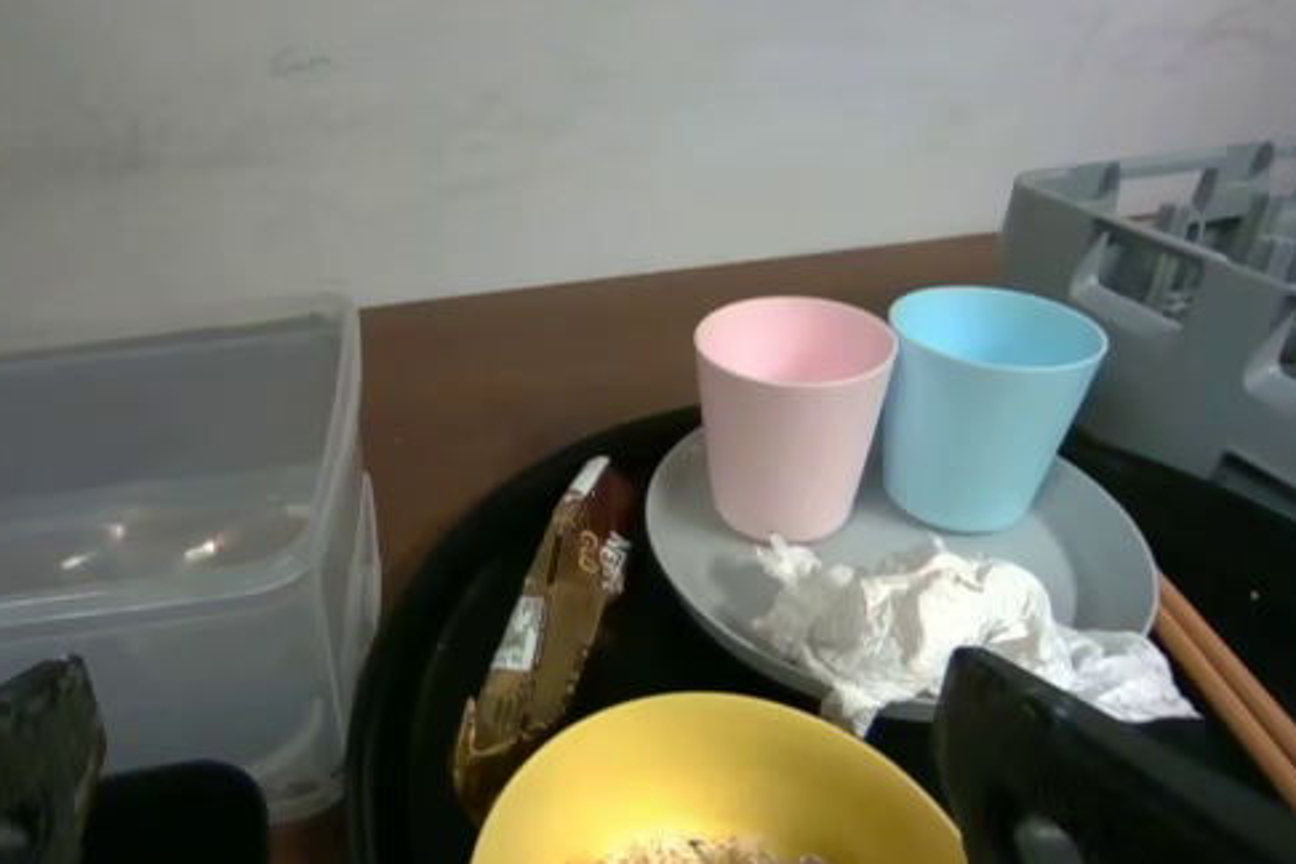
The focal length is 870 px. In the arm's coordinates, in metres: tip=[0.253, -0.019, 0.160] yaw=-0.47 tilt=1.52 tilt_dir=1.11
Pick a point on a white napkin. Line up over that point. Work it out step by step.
White napkin: at (870, 628)
Where the gripper would land: below the image
Offset right in the image ≈ 0.097 m
Offset up in the image ≈ 0.128 m
Image right, in the arm's axes = (cos(yaw), sin(yaw)) = (cos(-0.47), sin(-0.47)) = (0.892, -0.453)
Image up, in the arm's axes = (-sin(yaw), cos(yaw)) = (0.453, 0.892)
Move = offset right × image right + offset up × image up = 0.097 × (0.892, -0.453) + 0.128 × (0.453, 0.892) = (0.145, 0.070) m
Target = tip + move = (0.253, -0.019) + (0.145, 0.070) = (0.398, 0.051) m
Length of the move = √(0.145² + 0.070²) = 0.161 m
Lined up to begin with (within 0.02 m)? 0.161 ≥ 0.02, so no
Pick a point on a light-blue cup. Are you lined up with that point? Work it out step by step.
Light-blue cup: at (969, 390)
Where the gripper would land: below the image
Offset right in the image ≈ 0.155 m
Offset up in the image ≈ 0.208 m
Image right, in the arm's axes = (cos(yaw), sin(yaw)) = (cos(-0.47), sin(-0.47)) = (0.892, -0.453)
Image up, in the arm's axes = (-sin(yaw), cos(yaw)) = (0.453, 0.892)
Move = offset right × image right + offset up × image up = 0.155 × (0.892, -0.453) + 0.208 × (0.453, 0.892) = (0.232, 0.115) m
Target = tip + move = (0.253, -0.019) + (0.232, 0.115) = (0.485, 0.096) m
Length of the move = √(0.232² + 0.115²) = 0.259 m
Lined up (within 0.02 m)? 0.259 ≥ 0.02, so no
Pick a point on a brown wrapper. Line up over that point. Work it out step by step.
Brown wrapper: at (572, 582)
Where the gripper would land: below the image
Offset right in the image ≈ 0.007 m
Offset up in the image ≈ 0.184 m
Image right, in the arm's axes = (cos(yaw), sin(yaw)) = (cos(-0.47), sin(-0.47)) = (0.892, -0.453)
Image up, in the arm's axes = (-sin(yaw), cos(yaw)) = (0.453, 0.892)
Move = offset right × image right + offset up × image up = 0.007 × (0.892, -0.453) + 0.184 × (0.453, 0.892) = (0.090, 0.161) m
Target = tip + move = (0.253, -0.019) + (0.090, 0.161) = (0.343, 0.142) m
Length of the move = √(0.090² + 0.161²) = 0.184 m
Lined up to begin with (within 0.02 m)? 0.184 ≥ 0.02, so no
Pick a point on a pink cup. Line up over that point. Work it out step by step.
Pink cup: at (798, 353)
Where the gripper would land: below the image
Offset right in the image ≈ 0.106 m
Offset up in the image ≈ 0.255 m
Image right, in the arm's axes = (cos(yaw), sin(yaw)) = (cos(-0.47), sin(-0.47)) = (0.892, -0.453)
Image up, in the arm's axes = (-sin(yaw), cos(yaw)) = (0.453, 0.892)
Move = offset right × image right + offset up × image up = 0.106 × (0.892, -0.453) + 0.255 × (0.453, 0.892) = (0.210, 0.179) m
Target = tip + move = (0.253, -0.019) + (0.210, 0.179) = (0.463, 0.160) m
Length of the move = √(0.210² + 0.179²) = 0.276 m
Lined up to begin with (within 0.02 m)? 0.276 ≥ 0.02, so no
